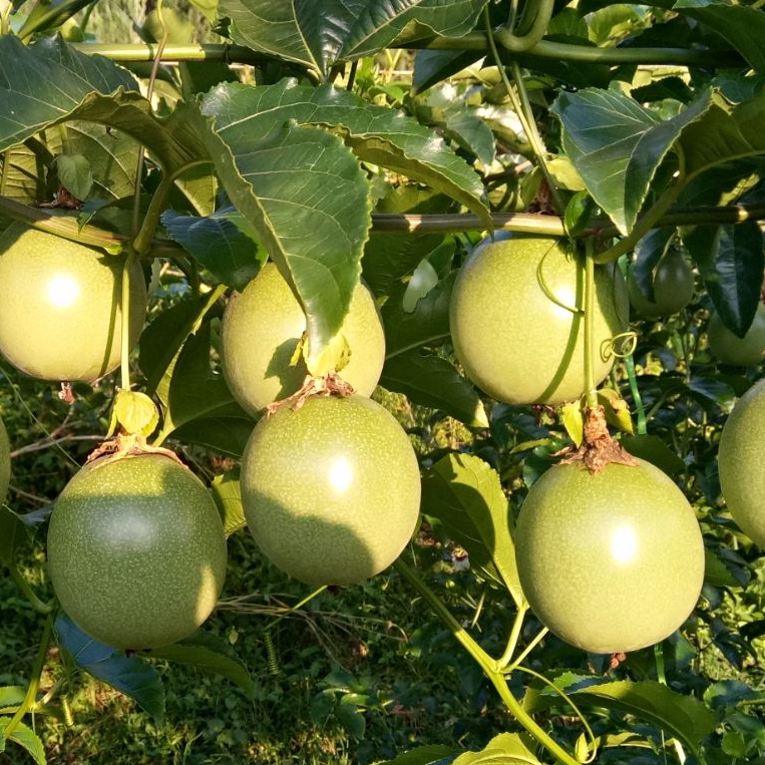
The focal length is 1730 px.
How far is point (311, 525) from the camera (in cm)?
57.0
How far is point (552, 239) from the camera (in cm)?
61.9
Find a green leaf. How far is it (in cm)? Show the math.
Pixel: (291, 194)
Edges: (229, 82), (346, 308)
Span in pixels = sqrt((346 - 229)**2 + (308 - 82)**2) = 254 px
True span ~ 7.2 cm
Distance from the camera = focal length * true span / span in pixels = 1730 * 7.2 / 254 = 49.0 cm
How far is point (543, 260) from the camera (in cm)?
61.7
